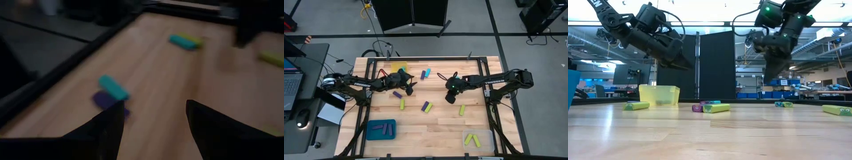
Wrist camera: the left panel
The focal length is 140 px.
How far sideways must you move the gripper to be aligned with the cyan block at x=113, y=87, in m?
Left: 0.067 meters
Please report the left/right offset of the purple block at x=106, y=100 from the gripper. Measure in m.
Left: 0.073 meters
How much approach distance remains between the fingertips and the cyan block at x=113, y=87, in m?
0.157 meters
Ignoring left-right and up-down, how far ahead of the fingers along the gripper's pointing direction is the purple block at x=106, y=100, in m?
0.129 meters
